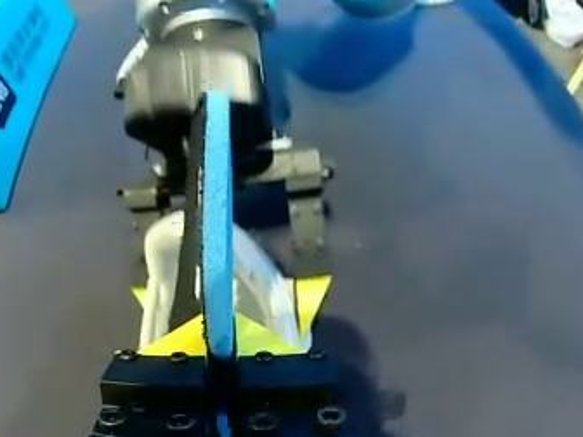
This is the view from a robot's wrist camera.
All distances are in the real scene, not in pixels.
<question>Quick check: how far is point 405,240 from point 469,77?</question>
<answer>Best guess: 20.4 cm.</answer>
<question>What's the distance to point 56,162 from the camera position?</question>
<answer>32.3 cm.</answer>
<question>Which is more close to camera, point 462,49 or point 313,212?</question>
<answer>It looks like point 313,212 is nearer.</answer>
<question>Between point 181,172 and point 469,77, how much farther out is the latter?</question>
<answer>About 12.7 cm.</answer>
<question>I want to know how far point 491,326 is from the camera.</question>
<answer>It's 23.0 cm away.</answer>
<question>what depth is point 405,240 at</question>
<answer>It's roughly 26.6 cm from the lens.</answer>
